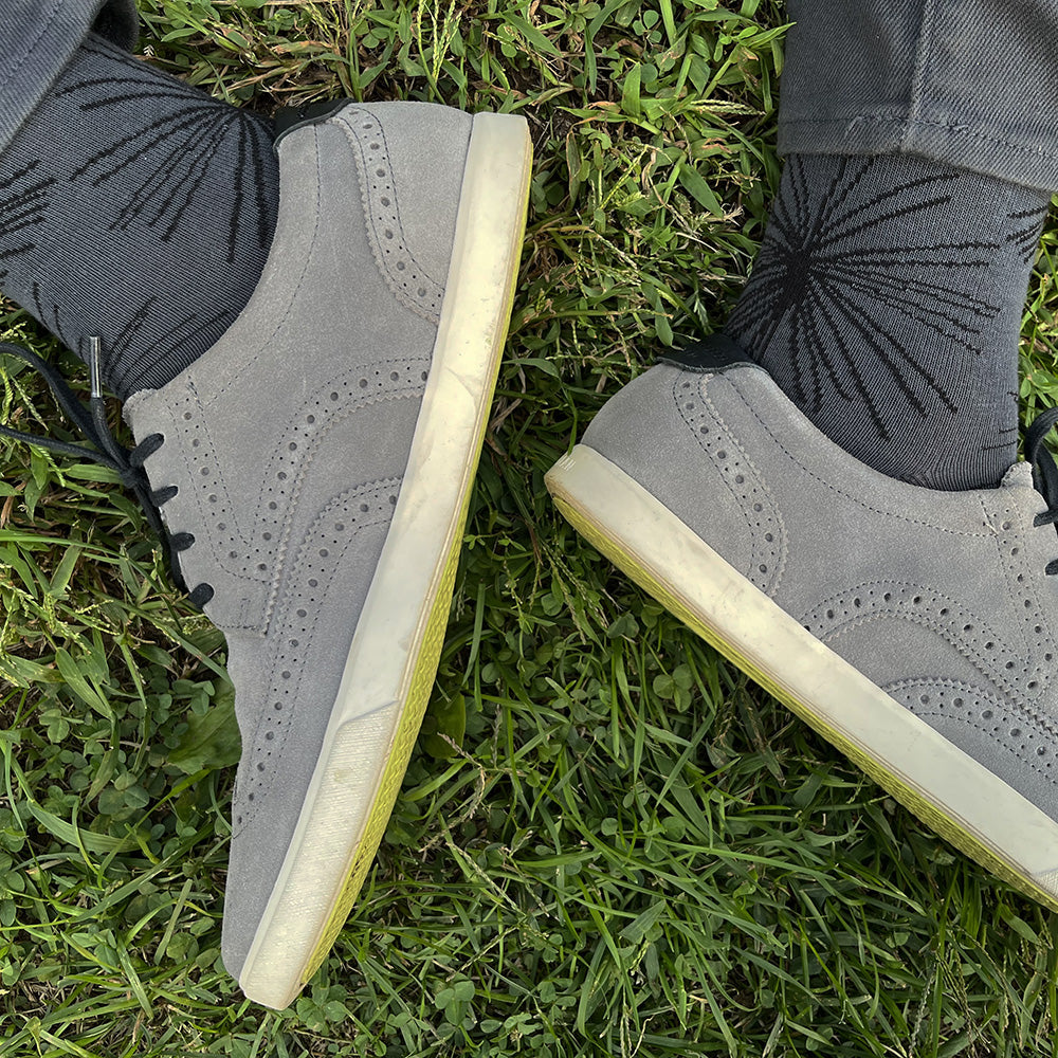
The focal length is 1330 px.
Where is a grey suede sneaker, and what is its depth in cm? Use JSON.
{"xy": [341, 490], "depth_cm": 42.0}
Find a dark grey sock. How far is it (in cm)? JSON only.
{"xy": [896, 310], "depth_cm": 42.9}
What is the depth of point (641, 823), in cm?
46.1
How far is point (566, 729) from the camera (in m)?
0.465
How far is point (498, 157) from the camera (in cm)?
42.1
